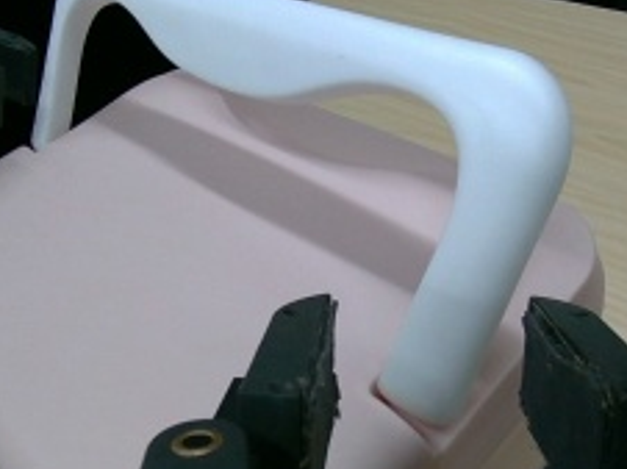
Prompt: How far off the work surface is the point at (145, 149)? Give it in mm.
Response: Approximately 153 mm.

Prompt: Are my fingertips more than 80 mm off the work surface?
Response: Yes.

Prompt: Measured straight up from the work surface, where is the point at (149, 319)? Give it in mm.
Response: Approximately 149 mm.

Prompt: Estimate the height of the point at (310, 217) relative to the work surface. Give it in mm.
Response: Approximately 150 mm.

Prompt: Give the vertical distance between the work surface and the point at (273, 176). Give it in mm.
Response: Approximately 151 mm.

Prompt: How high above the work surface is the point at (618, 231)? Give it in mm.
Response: Approximately 0 mm.

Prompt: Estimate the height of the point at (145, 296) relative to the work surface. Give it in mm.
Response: Approximately 150 mm.

